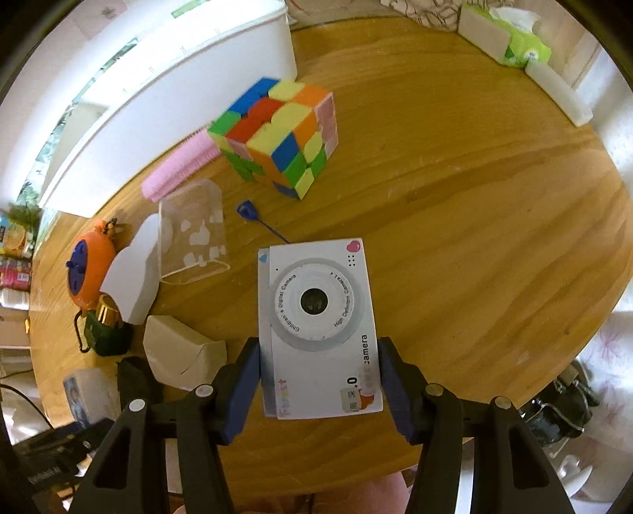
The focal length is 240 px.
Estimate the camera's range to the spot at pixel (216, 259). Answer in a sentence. From the viewpoint of this photo, the spot at pixel (216, 259) is 16.2 cm away.
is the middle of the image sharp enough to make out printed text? Yes, it's fairly sharp
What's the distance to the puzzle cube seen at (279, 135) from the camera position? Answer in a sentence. Seen from the camera, the puzzle cube seen at (279, 135) lies at a depth of 10.6 cm.
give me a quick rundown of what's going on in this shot A black two-jaw gripper is positioned around a white boxy item with a round lens-like dial, on a round-edged wooden table. A scrambled puzzle cube, a clear plastic container and a few small orange, green and beige items sit nearby. A white bin and a green tissue pack are toward the far edge.
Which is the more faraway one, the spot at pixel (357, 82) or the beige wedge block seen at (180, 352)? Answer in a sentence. In this photo, of the spot at pixel (357, 82) and the beige wedge block seen at (180, 352), the more distant one is the spot at pixel (357, 82).
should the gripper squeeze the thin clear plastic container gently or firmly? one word Gently
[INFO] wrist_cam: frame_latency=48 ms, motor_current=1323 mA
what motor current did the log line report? 1323 mA
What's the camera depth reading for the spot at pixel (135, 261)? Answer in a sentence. The estimated depth of the spot at pixel (135, 261) from the camera is 15.2 cm.
